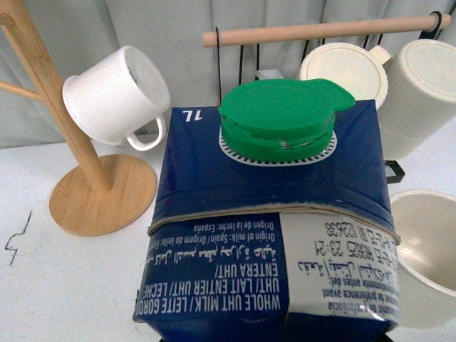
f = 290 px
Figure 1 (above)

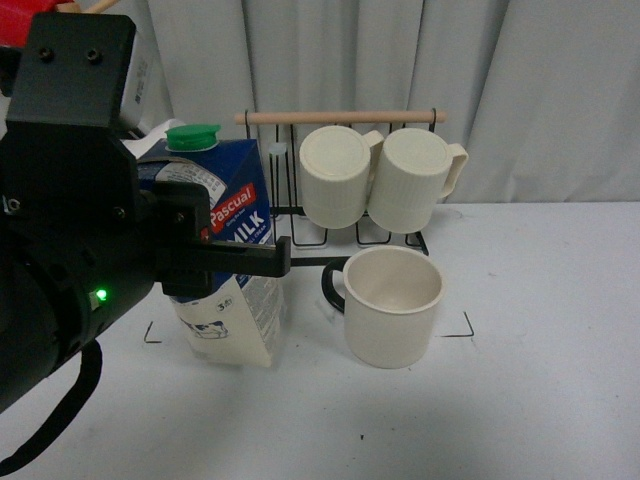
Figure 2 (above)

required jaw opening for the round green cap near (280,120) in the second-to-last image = 3.1 cm
